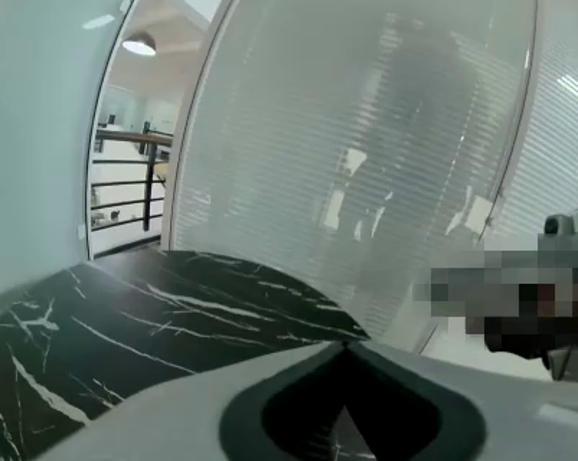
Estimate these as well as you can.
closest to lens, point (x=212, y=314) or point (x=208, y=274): point (x=212, y=314)
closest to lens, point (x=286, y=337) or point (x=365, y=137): point (x=286, y=337)
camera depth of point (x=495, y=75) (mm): 391
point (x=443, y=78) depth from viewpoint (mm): 462
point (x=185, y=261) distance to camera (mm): 619
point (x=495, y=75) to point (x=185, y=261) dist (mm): 1083
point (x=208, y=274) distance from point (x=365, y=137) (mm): 585
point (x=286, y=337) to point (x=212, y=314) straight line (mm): 164
